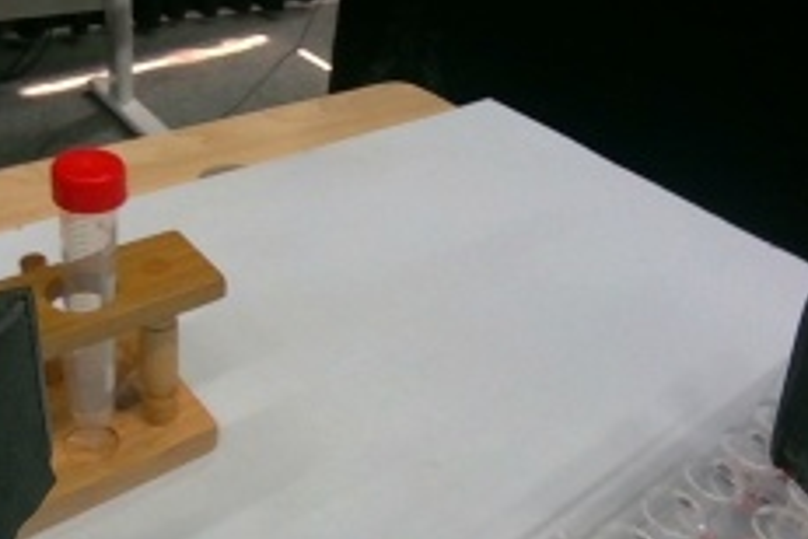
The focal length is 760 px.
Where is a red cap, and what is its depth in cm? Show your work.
Pixel: (89, 176)
Endpoints: (54, 180), (124, 180)
Span in the image = 124 − 54 = 70 px
True span ≈ 1.9 cm
Distance = focal length × true span / span in the image = 760 × 1.9 / 70 = 20.6 cm
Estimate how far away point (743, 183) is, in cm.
103.6
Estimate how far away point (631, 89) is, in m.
1.171
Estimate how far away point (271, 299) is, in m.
0.392
